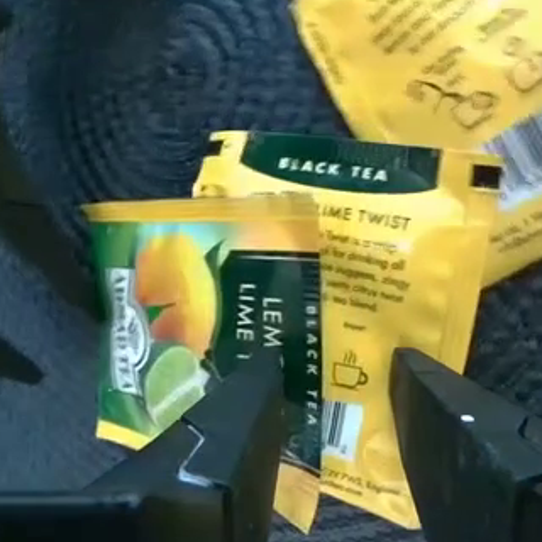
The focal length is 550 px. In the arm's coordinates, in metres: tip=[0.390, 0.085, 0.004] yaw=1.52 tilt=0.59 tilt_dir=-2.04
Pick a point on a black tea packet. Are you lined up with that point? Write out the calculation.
Black tea packet: at (366, 271)
Going straight down, the gripper lands at: (355, 376)
Error right in the image ≈ 0.002 m
Error up in the image ≈ 0.021 m
Image right, in the arm's axes = (cos(yaw), sin(yaw)) = (cos(1.52), sin(1.52)) = (0.051, 0.999)
Image up, in the arm's axes = (-sin(yaw), cos(yaw)) = (-0.999, 0.051)
Move = error right · image right + error up · image up = 0.002 · (0.051, 0.999) + 0.021 · (-0.999, 0.051) = (-0.021, 0.003) m
Target = tip + move = (0.390, 0.085) + (-0.021, 0.003) = (0.369, 0.088) m
Length of the move = √((-0.021)² + 0.003²) = 0.021 m
Lined up (within 0.02 m)? 0.021 ≥ 0.02, so no
